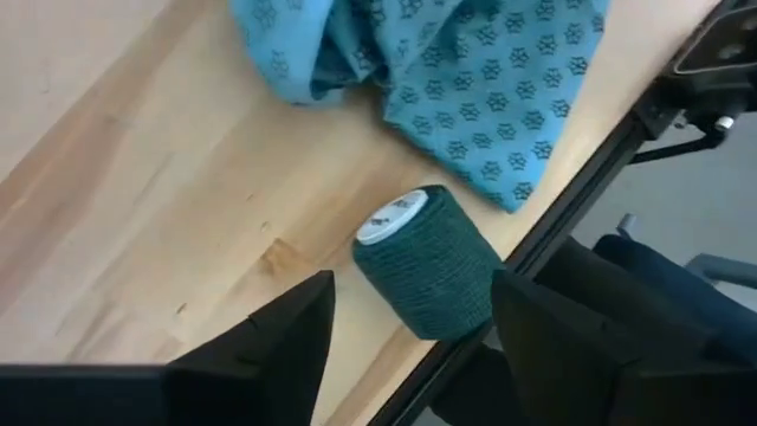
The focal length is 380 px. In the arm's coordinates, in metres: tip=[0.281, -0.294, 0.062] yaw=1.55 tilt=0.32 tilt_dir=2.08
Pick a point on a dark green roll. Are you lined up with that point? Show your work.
Dark green roll: at (428, 260)
Spot straight below the gripper: (384, 250)
Gap right in the picture: about 0.015 m
Gap up in the picture: about -0.004 m
Picture right, in the arm's axes = (cos(yaw), sin(yaw)) = (cos(1.55), sin(1.55)) = (0.021, 1.000)
Picture up, in the arm's axes = (-sin(yaw), cos(yaw)) = (-1.000, 0.021)
Move = gap right * picture right + gap up * picture up = 0.015 * (0.021, 1.000) + (-0.004) * (-1.000, 0.021) = (0.004, 0.015) m
Target = tip + move = (0.281, -0.294) + (0.004, 0.015) = (0.285, -0.279) m
Length of the move = sqrt(0.004^2 + 0.015^2) = 0.016 m
Lined up (within 0.02 m)? 0.016 < 0.02, so yes
